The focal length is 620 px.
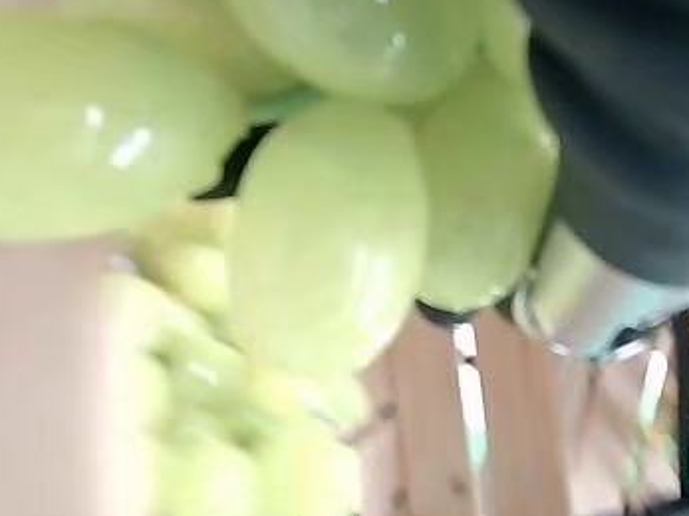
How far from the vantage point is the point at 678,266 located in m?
0.07

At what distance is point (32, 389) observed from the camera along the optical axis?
0.278 ft

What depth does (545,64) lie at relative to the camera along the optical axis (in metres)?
0.06

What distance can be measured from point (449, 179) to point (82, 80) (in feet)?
0.14

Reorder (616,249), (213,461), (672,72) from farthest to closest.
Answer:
(213,461), (616,249), (672,72)

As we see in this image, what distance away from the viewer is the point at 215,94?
3.03 inches

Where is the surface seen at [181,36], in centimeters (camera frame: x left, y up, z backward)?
(1.9, 2.6, -8.0)

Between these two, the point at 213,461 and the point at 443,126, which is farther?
the point at 213,461

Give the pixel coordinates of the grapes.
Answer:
(338, 181)

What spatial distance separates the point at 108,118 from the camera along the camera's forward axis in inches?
2.66

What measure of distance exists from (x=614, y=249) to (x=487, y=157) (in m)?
0.02

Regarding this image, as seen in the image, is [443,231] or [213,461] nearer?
[443,231]

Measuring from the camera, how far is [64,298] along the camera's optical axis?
0.275 feet

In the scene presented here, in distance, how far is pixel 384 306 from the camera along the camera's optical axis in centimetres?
7.6

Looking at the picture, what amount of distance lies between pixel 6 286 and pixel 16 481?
2.5 centimetres

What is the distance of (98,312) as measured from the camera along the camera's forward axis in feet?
0.28

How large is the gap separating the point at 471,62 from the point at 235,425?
10.9cm

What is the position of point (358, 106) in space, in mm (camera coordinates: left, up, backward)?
(-2, 19, -78)
